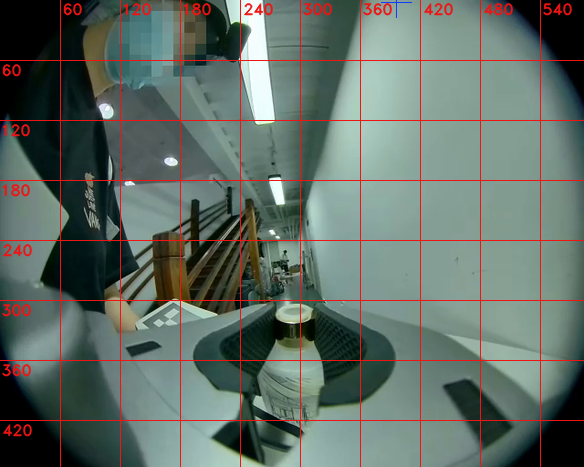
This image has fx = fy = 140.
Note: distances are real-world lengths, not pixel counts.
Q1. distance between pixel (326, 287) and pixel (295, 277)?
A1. approximately 2.73 meters

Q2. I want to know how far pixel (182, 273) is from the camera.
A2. approximately 0.76 meters

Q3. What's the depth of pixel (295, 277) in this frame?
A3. approximately 4.99 meters

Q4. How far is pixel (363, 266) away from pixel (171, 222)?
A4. approximately 3.42 meters

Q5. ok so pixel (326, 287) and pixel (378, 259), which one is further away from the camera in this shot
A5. pixel (326, 287)

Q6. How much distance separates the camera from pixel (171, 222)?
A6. approximately 2.35 meters

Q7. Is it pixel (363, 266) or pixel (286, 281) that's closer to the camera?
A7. pixel (363, 266)

